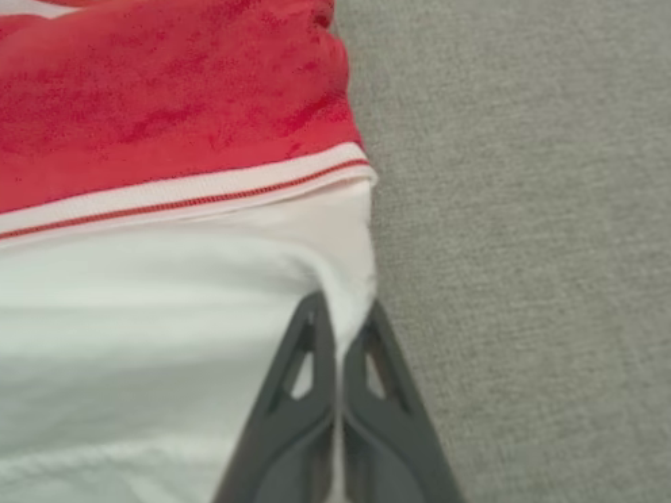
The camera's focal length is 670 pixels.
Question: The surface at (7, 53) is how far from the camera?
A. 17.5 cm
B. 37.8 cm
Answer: A. 17.5 cm

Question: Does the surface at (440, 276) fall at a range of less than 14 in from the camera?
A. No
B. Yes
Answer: B. Yes

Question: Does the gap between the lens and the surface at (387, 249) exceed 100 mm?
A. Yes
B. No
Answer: A. Yes

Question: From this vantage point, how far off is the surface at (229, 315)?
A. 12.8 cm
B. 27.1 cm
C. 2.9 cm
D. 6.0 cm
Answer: A. 12.8 cm

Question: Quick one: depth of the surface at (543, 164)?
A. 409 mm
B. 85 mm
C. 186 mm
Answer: C. 186 mm

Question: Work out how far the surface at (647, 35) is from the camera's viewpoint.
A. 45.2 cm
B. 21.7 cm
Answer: B. 21.7 cm

